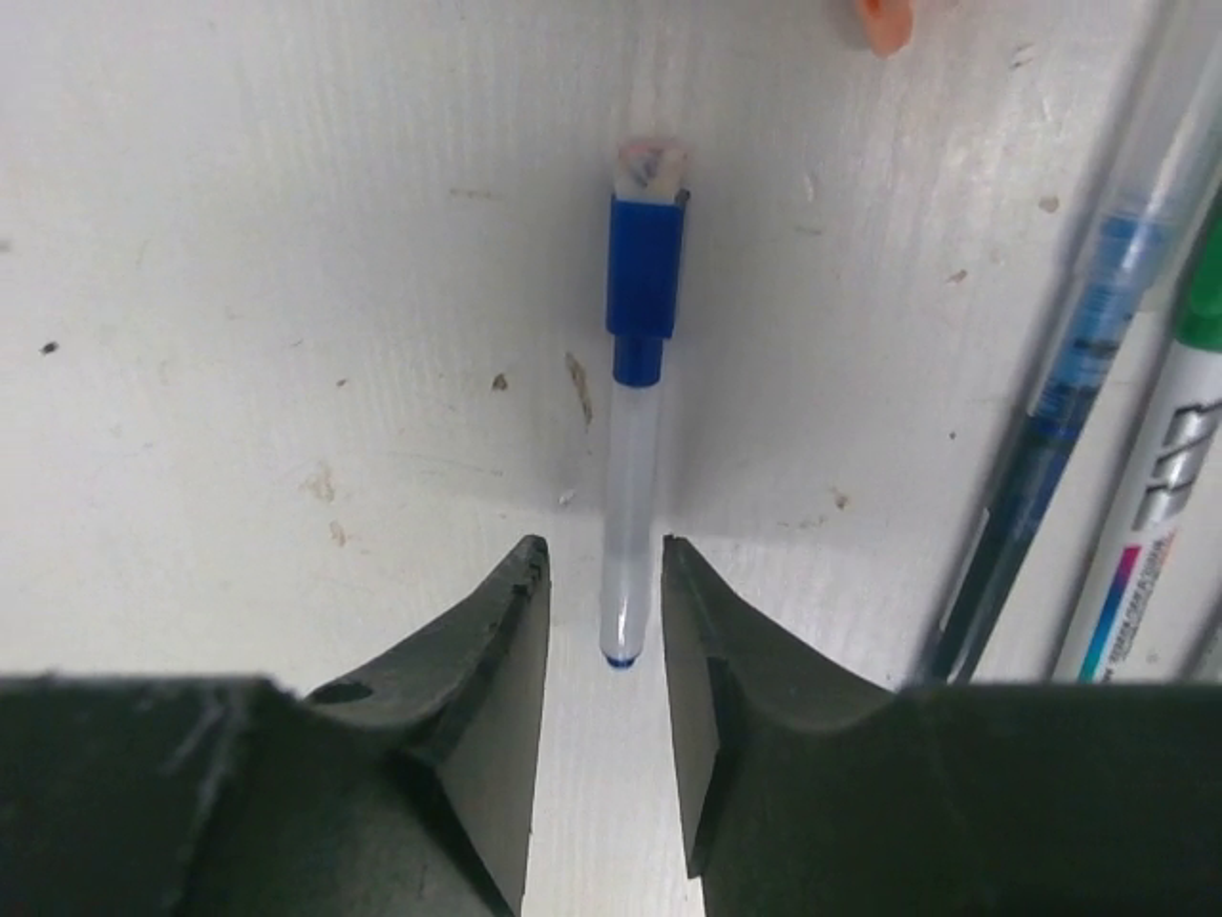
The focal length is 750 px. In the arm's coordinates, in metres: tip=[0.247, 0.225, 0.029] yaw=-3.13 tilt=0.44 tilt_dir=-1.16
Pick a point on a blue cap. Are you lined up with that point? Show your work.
Blue cap: at (646, 230)
Going straight down, the gripper lands at: (616, 522)
Offset right in the image ≈ 0.007 m
Offset up in the image ≈ 0.063 m
Image right, in the arm's axes = (cos(yaw), sin(yaw)) = (cos(-3.13), sin(-3.13)) = (-1.000, -0.012)
Image up, in the arm's axes = (-sin(yaw), cos(yaw)) = (0.012, -1.000)
Move = offset right · image right + offset up · image up = 0.007 · (-1.000, -0.012) + 0.063 · (0.012, -1.000) = (-0.006, -0.063) m
Goal = tip + move = (0.247, 0.225) + (-0.006, -0.063) = (0.241, 0.162) m
Length of the move = √((-0.006)² + (-0.063)²) = 0.063 m
Lined up (within 0.02 m)? 0.063 ≥ 0.02, so no
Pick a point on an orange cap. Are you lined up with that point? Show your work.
Orange cap: at (898, 33)
Going straight down, the gripper lands at: (616, 522)
Offset right in the image ≈ 0.042 m
Offset up in the image ≈ 0.091 m
Image right, in the arm's axes = (cos(yaw), sin(yaw)) = (cos(-3.13), sin(-3.13)) = (-1.000, -0.012)
Image up, in the arm's axes = (-sin(yaw), cos(yaw)) = (0.012, -1.000)
Move = offset right · image right + offset up · image up = 0.042 · (-1.000, -0.012) + 0.091 · (0.012, -1.000) = (-0.041, -0.092) m
Goal = tip + move = (0.247, 0.225) + (-0.041, -0.092) = (0.206, 0.133) m
Length of the move = √((-0.041)² + (-0.092)²) = 0.101 m
Lined up (within 0.02 m)? 0.101 ≥ 0.02, so no
